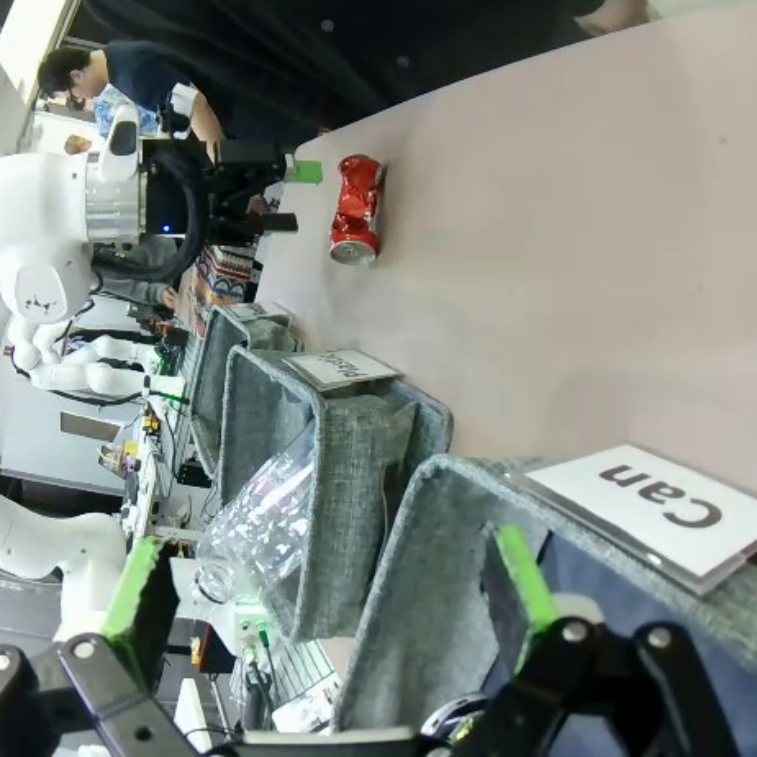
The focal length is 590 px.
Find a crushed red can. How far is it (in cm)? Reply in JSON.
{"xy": [354, 236], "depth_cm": 62.1}
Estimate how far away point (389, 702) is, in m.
0.36
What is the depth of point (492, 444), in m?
0.41
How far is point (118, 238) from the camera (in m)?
0.51
